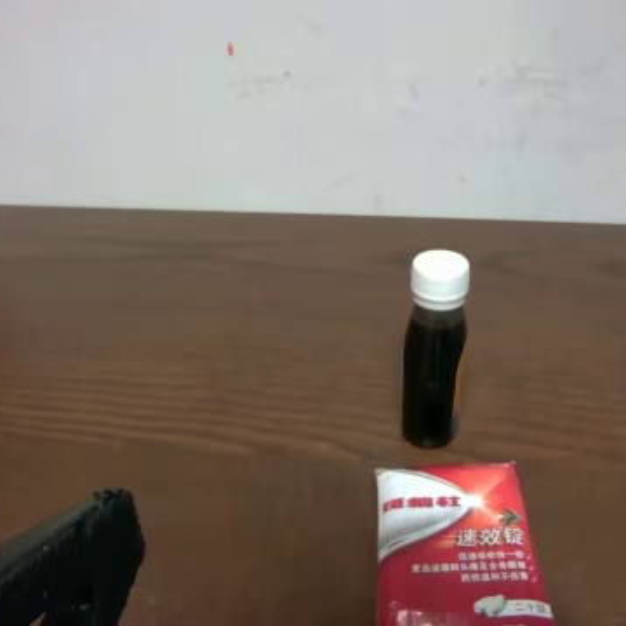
Width-wise, the white cap comes in at 2.9 centimetres.
